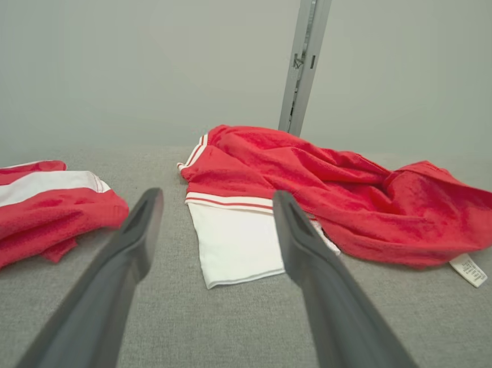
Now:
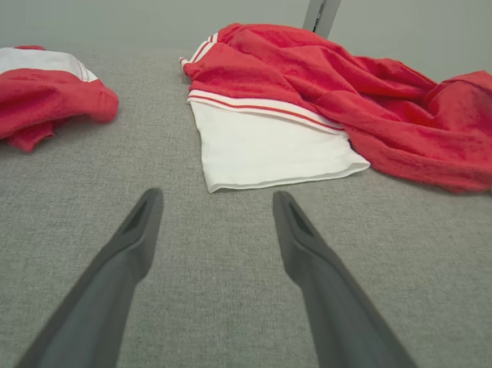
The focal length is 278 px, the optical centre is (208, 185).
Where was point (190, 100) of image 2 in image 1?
[188, 202]
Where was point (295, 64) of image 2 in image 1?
[272, 164]
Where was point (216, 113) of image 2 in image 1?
[210, 213]
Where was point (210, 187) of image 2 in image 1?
[208, 284]
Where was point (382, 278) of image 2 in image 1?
hidden
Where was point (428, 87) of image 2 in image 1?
[384, 174]
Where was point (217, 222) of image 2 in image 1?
[215, 316]
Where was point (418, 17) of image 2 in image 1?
[379, 95]
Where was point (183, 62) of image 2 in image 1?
[180, 167]
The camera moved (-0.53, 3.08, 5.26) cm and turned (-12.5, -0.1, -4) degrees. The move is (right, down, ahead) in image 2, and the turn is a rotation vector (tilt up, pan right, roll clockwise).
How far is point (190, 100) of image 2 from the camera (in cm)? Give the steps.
Match in image 1: (188, 202)
Lens distortion: small
With the camera's turn undone = (188, 202) rotated by (12.5, 0.1, 4) degrees = (189, 140)
Disparity in y = 140 - 100 = 40 px
Pixels from centre = 140 - 185 = -45 px
Depth = (focal length * move down - pixels from centre * move ahead) / disparity = (278 * 3.08 - (-45) * 5.26) / 40 = (856.24 - (-236.7)) / 40 = 1092.94 / 40 = 27.3 cm
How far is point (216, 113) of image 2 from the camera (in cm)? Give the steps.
Match in image 1: (210, 213)
Lens distortion: small
With the camera's turn undone = (210, 213) rotated by (12.5, 0.1, 4) degrees = (211, 152)
Disparity in y = 152 - 113 = 39 px
Pixels from centre = 152 - 185 = -33 px
Depth = (focal length * move down - pixels from centre * move ahead) / disparity = (278 * 3.08 - (-33) * 5.26) / 39 = (856.24 - (-173.58)) / 39 = 1029.82 / 39 = 26.4 cm
